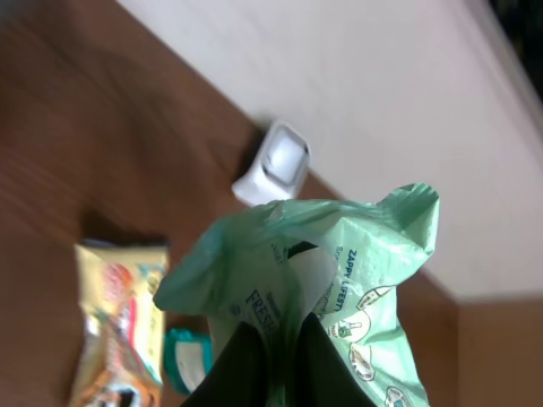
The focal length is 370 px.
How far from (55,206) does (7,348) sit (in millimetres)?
152

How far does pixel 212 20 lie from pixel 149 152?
207 mm

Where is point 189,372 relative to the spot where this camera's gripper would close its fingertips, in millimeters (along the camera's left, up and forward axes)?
(98, -171, 347)

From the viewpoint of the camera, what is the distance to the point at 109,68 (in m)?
0.50

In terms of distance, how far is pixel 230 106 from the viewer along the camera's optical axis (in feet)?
2.08

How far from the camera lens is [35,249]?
0.39 metres

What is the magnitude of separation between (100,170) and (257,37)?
0.28m

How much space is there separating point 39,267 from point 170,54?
364 millimetres

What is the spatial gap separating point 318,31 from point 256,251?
47.3 cm

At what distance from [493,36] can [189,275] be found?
523mm

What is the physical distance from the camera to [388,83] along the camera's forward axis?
535 millimetres

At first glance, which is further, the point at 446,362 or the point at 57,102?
the point at 446,362

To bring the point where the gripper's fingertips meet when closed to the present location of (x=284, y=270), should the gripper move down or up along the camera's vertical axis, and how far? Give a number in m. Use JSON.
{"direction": "up", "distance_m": 0.017}

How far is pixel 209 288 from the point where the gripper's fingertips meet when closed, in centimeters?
2.2

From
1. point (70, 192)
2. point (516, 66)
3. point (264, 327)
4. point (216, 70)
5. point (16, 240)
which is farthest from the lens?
point (216, 70)

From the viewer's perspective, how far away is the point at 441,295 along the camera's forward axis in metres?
1.00

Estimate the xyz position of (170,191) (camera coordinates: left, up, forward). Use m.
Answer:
(0.142, 0.017, 0.518)

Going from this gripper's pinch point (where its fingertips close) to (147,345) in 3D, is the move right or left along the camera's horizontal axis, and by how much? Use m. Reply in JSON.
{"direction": "left", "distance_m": 0.143}

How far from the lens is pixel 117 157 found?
0.48 meters

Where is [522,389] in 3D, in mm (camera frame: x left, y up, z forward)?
(-597, -443, 861)

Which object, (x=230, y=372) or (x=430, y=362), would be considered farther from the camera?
(x=430, y=362)

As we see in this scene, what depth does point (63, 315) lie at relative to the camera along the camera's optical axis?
1.295ft

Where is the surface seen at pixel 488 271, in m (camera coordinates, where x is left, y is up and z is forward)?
(-0.532, -0.168, 0.892)

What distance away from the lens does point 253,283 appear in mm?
93

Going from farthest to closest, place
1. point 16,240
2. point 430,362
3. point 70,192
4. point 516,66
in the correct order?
point 430,362 > point 516,66 > point 70,192 > point 16,240

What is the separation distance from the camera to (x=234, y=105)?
0.64 meters

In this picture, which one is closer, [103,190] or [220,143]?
[103,190]
